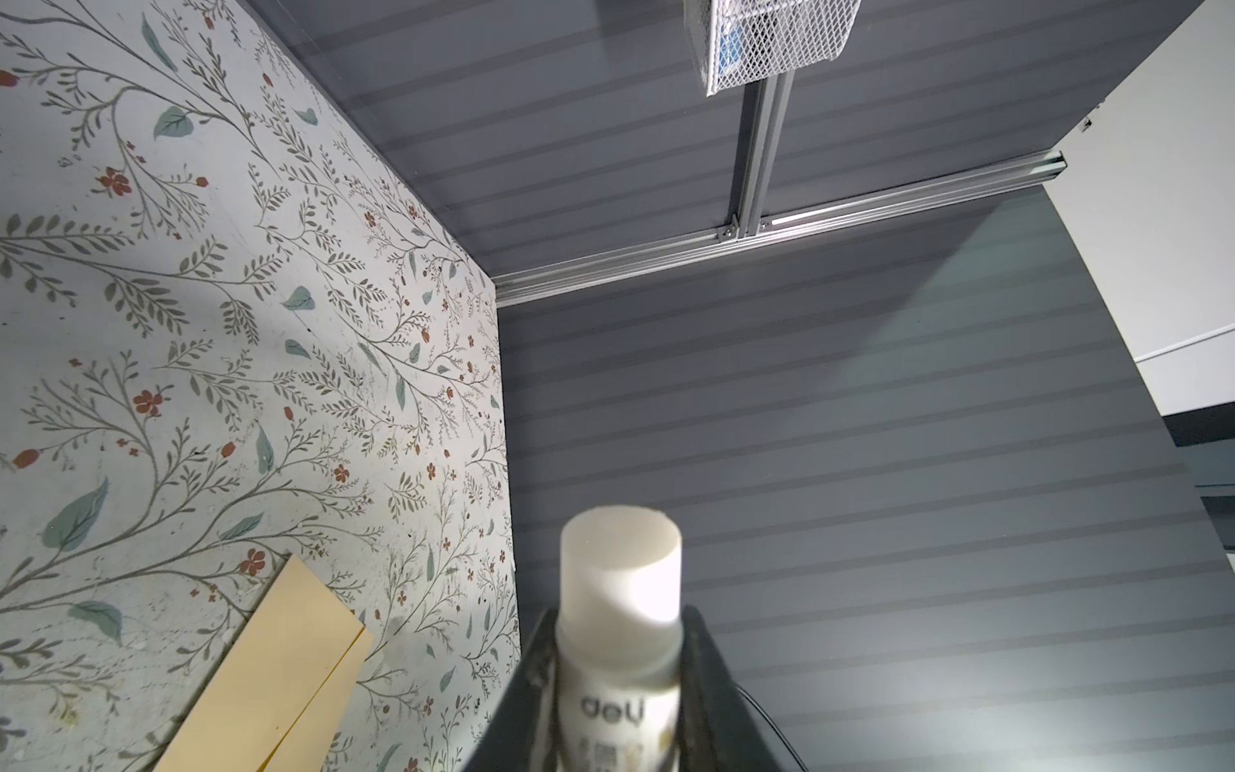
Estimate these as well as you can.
If the arm picks up objects in order from the right of the image to the left, which does it grab first, the small translucent cap near x=619, y=615 or the envelope?
the small translucent cap
After exchanging the two side halves of this picture, would the right half contain the envelope?
yes
For a time-of-flight sensor at the lens, would the envelope or the small translucent cap near x=619, y=615 return its echo later? Answer the envelope or the small translucent cap near x=619, y=615.
the envelope
